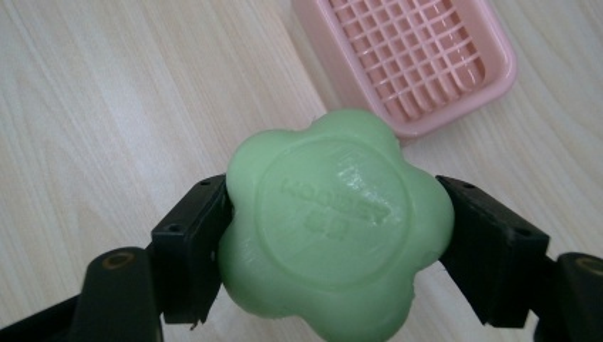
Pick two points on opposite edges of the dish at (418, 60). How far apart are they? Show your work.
Real size: about 9.9 cm
Edge pixels: (326, 69), (515, 69)
Size in the image = 515 - 326 = 189 px
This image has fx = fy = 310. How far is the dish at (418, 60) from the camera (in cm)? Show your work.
Depth = focal length * real size / size in the image = 310 * 9.9 / 189 = 16.2 cm
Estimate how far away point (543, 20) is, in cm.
19.8
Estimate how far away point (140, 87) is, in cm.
18.2
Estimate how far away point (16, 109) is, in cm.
17.7
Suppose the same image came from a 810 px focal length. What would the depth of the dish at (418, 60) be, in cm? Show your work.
Depth = focal length * real size / size in the image = 810 * 9.9 / 189 = 42.4 cm
